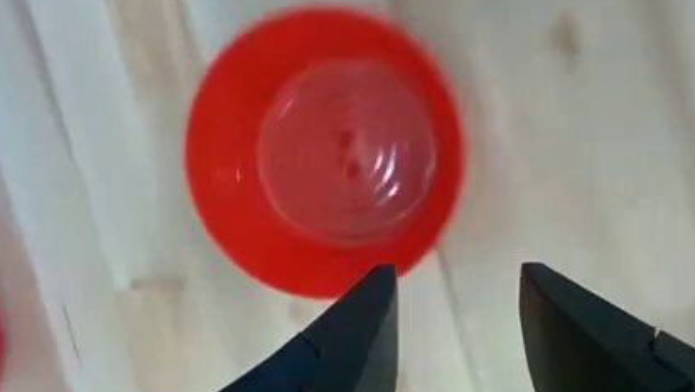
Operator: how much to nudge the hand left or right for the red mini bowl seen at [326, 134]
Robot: 5.6 centimeters left
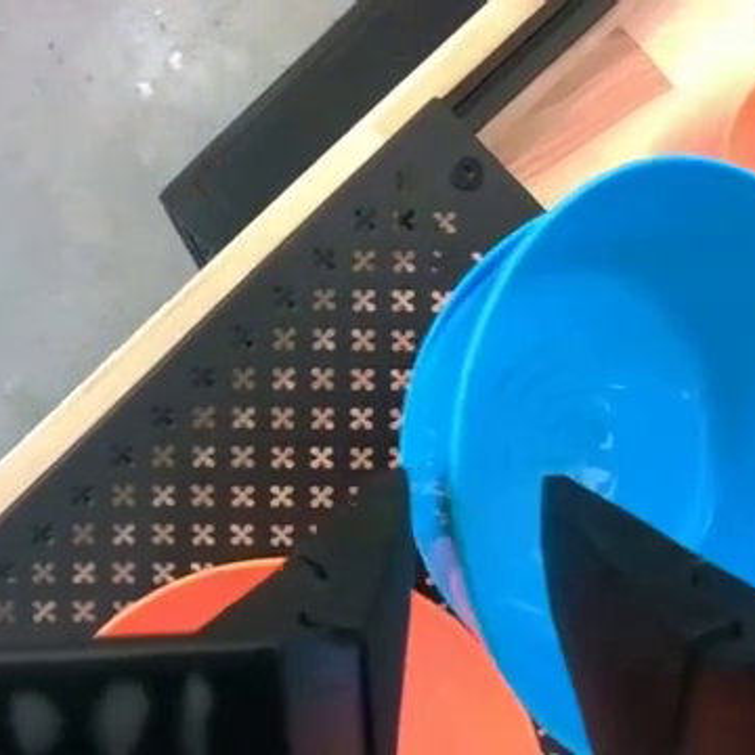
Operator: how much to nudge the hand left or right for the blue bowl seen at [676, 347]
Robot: 5.7 centimeters right
